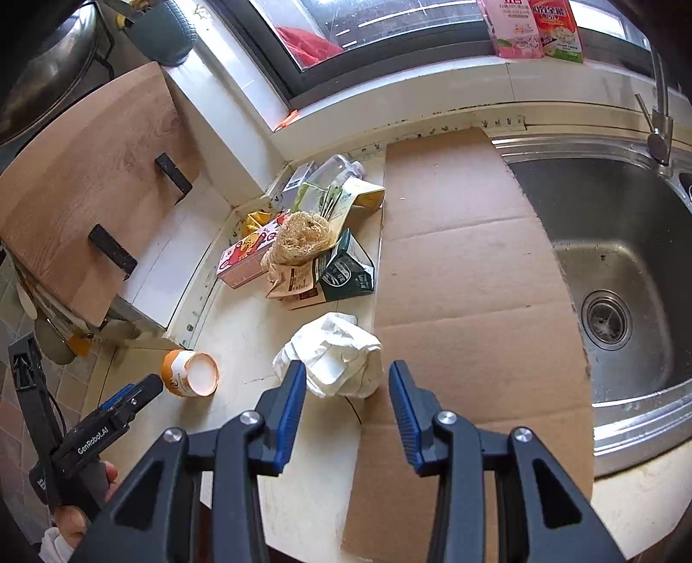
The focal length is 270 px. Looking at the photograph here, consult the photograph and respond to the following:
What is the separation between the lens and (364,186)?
286 millimetres

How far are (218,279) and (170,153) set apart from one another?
223mm

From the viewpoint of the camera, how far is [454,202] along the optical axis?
0.822 feet

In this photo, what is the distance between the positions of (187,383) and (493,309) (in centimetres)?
29.4

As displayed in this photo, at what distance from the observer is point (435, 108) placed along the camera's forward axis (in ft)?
1.079

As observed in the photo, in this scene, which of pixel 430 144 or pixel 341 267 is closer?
pixel 341 267

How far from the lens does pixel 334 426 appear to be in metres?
0.187

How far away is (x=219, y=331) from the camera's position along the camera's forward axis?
32.4 centimetres

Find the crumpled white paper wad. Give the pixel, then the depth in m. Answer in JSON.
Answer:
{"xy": [333, 353], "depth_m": 0.178}

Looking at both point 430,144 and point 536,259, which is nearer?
point 536,259

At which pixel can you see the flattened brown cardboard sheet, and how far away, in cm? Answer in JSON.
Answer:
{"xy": [467, 268], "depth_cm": 20.3}

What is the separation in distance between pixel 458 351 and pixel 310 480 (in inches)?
5.84

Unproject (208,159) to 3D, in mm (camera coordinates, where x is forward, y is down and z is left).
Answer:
(361, -235, 235)

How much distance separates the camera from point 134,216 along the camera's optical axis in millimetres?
250

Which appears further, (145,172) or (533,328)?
(145,172)

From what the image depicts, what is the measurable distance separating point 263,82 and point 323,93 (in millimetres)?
129

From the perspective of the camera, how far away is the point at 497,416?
0.133m

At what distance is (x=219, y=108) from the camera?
0.315 metres

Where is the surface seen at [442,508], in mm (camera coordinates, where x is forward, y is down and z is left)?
(46, 51, -23)

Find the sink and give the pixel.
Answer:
[623,243]
